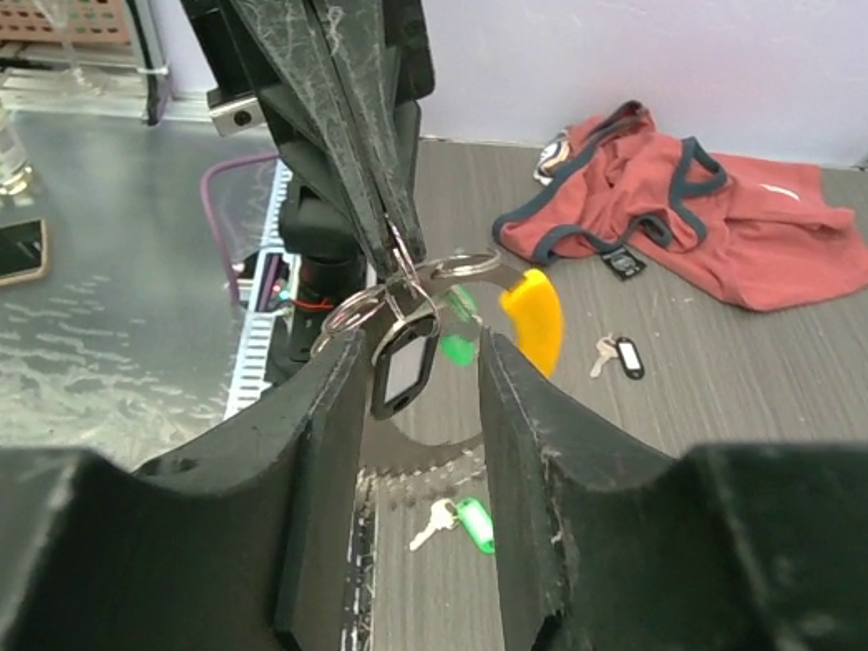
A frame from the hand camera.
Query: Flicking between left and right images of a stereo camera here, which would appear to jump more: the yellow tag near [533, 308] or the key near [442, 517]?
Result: The yellow tag.
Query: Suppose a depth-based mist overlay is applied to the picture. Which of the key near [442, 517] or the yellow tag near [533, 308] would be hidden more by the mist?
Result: The key.
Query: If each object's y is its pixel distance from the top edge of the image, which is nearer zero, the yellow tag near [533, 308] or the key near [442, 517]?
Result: The yellow tag.
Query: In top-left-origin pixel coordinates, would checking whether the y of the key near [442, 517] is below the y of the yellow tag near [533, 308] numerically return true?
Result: No.
